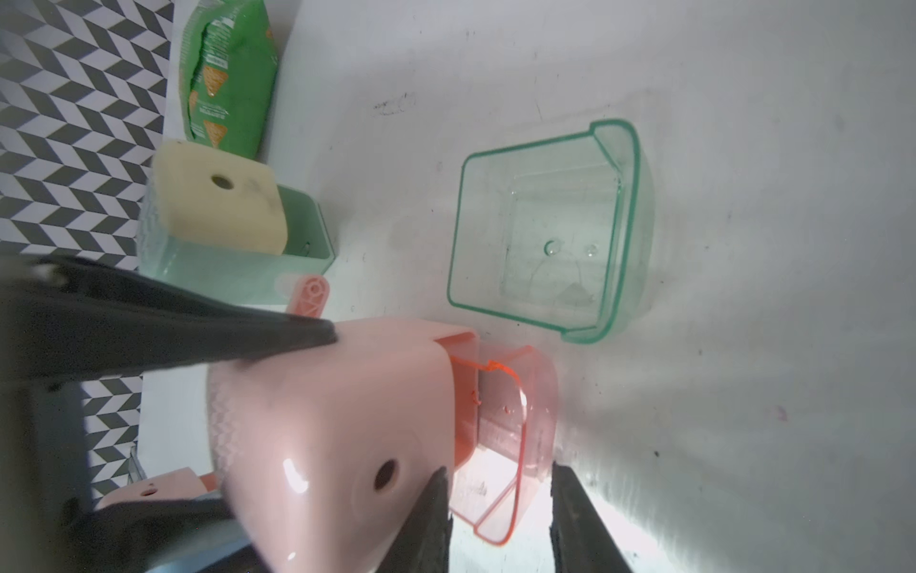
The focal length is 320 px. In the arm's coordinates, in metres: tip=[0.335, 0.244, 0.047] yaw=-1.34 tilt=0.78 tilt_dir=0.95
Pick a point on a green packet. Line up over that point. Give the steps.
Green packet: at (227, 64)
Where the gripper would land: (524, 453)
Offset right in the picture ≈ -0.227 m
Offset up in the picture ≈ 0.223 m
Picture right, in the arm's axes = (cos(yaw), sin(yaw)) = (cos(-1.34), sin(-1.34)) = (0.229, -0.973)
Picture up, in the arm's axes = (-sin(yaw), cos(yaw)) = (0.973, 0.229)
Move = offset right · picture right + offset up · picture up = -0.227 · (0.229, -0.973) + 0.223 · (0.973, 0.229) = (0.165, 0.272) m
Goal = tip + move = (0.335, 0.244) + (0.165, 0.272) = (0.500, 0.516) m
Distance to move = √(0.165² + 0.272²) = 0.318 m
Already lined up (within 0.02 m)? 0.318 ≥ 0.02, so no
